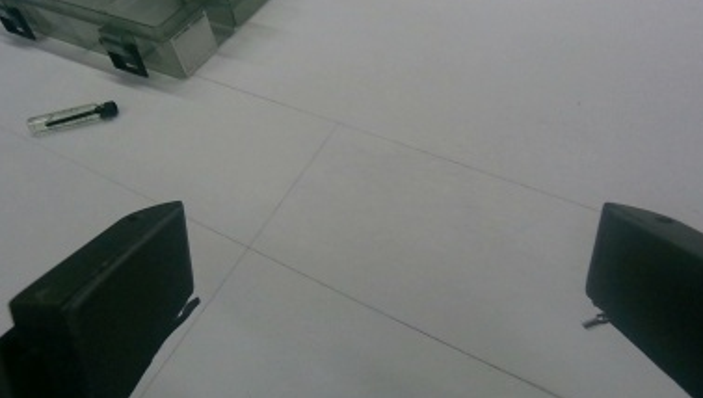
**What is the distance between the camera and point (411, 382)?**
~0.162 m.

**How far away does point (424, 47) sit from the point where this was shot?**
~0.279 m.

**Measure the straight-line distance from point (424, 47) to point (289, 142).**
~0.121 m.

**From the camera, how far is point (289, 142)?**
~0.238 m.

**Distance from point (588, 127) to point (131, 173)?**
~0.264 m.

